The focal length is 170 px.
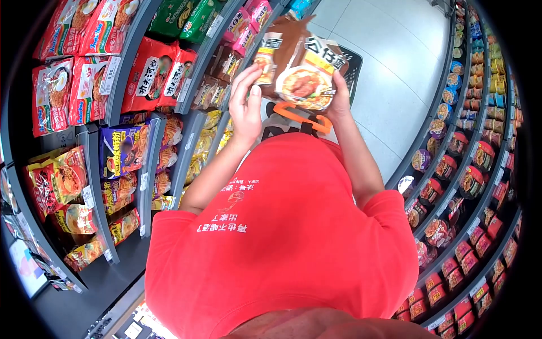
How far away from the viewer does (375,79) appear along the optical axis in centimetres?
106.6

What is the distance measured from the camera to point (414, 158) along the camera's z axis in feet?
3.25

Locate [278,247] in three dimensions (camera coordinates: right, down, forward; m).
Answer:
(0.019, 0.095, 0.191)

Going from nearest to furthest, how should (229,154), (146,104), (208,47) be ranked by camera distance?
(229,154), (146,104), (208,47)

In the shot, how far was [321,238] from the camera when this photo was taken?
0.19 m

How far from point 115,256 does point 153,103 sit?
2.586 ft

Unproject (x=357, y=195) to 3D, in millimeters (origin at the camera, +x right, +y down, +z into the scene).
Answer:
(253, 72, 404)

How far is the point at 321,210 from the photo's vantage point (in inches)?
9.38

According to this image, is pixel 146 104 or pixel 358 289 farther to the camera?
pixel 146 104

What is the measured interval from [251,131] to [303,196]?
15.0cm

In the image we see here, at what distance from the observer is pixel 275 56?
26.4cm

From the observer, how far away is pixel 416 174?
0.96m

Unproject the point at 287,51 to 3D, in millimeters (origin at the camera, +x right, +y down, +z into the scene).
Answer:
(45, -198, 246)

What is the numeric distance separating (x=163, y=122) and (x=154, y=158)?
16.5cm

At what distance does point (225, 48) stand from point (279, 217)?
88.0 centimetres

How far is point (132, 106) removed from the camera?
0.42 meters

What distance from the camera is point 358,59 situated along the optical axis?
695 millimetres

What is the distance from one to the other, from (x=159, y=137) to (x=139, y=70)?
0.29 meters

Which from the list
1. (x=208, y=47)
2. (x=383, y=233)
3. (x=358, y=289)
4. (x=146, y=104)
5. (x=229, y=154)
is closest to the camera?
(x=358, y=289)

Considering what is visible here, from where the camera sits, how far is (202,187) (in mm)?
380

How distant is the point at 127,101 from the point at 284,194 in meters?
0.54

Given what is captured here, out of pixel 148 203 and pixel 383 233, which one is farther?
pixel 148 203

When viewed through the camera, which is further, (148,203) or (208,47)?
(148,203)
